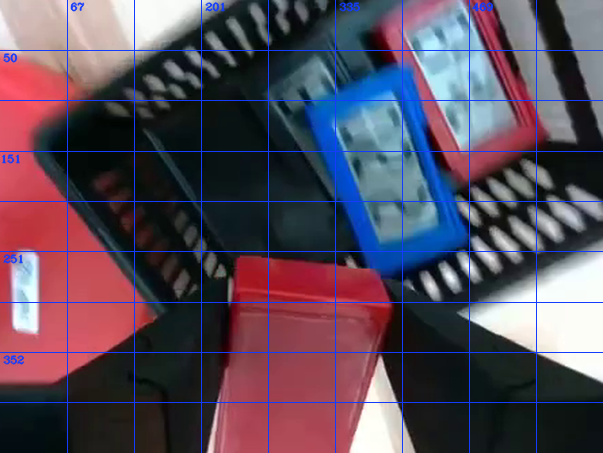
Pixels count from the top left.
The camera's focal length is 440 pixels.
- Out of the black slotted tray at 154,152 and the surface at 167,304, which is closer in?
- the surface at 167,304
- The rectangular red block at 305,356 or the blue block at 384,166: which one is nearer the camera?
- the rectangular red block
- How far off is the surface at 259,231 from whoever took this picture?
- 0.177 meters
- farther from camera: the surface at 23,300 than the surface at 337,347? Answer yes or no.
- yes
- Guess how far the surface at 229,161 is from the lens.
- 0.168 meters
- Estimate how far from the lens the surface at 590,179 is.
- 0.148 meters
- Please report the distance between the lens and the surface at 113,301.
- 0.157 meters
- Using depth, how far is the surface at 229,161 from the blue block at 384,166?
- 0.059 meters
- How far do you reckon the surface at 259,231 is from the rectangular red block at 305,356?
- 0.089 meters
